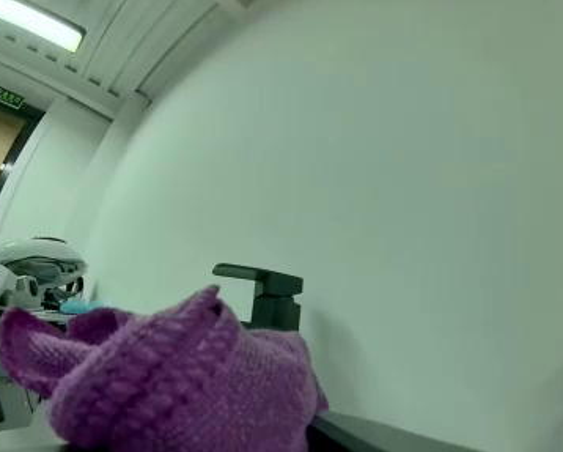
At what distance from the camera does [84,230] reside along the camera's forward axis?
5.274 ft

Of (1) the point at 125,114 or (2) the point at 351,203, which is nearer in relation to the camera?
(2) the point at 351,203

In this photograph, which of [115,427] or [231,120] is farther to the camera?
[231,120]

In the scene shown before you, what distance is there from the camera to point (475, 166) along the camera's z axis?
232 millimetres

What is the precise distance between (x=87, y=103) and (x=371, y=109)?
2.884 meters

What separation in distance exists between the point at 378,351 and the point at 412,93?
36.4 centimetres

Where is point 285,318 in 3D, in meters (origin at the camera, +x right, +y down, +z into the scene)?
(0.004, 0.095, 0.231)

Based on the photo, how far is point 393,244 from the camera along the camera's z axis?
25.3 centimetres

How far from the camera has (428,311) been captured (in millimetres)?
201

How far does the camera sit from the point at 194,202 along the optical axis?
591mm

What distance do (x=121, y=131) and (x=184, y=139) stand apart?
1.749m

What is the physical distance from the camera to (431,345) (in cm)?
18.3

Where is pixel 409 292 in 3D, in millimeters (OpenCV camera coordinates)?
(132, 63, 220)

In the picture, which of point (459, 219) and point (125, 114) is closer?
point (459, 219)

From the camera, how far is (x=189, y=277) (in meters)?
0.470

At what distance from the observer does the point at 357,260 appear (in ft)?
0.890

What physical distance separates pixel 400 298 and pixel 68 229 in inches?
88.25

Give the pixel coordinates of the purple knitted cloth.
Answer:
(175, 396)
